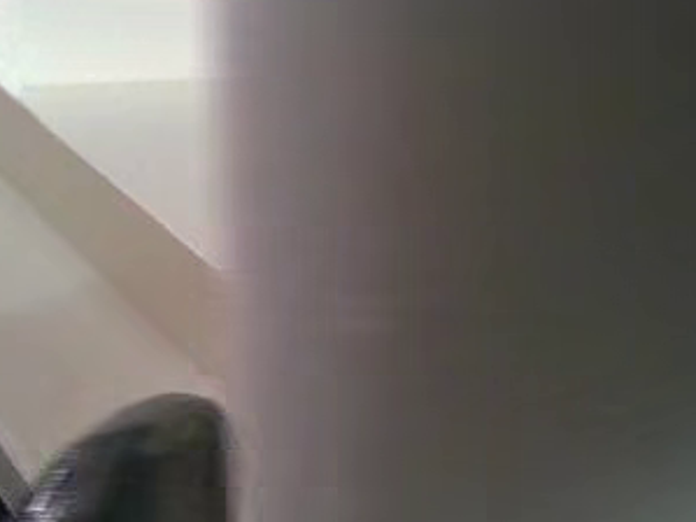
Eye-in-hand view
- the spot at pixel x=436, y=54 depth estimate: 6 cm
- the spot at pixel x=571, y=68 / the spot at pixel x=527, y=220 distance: 1 cm
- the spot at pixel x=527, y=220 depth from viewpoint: 6 cm
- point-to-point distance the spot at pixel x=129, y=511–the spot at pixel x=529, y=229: 4 cm
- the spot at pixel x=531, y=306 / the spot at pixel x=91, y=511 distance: 4 cm
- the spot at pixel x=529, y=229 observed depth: 6 cm
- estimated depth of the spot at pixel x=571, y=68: 6 cm
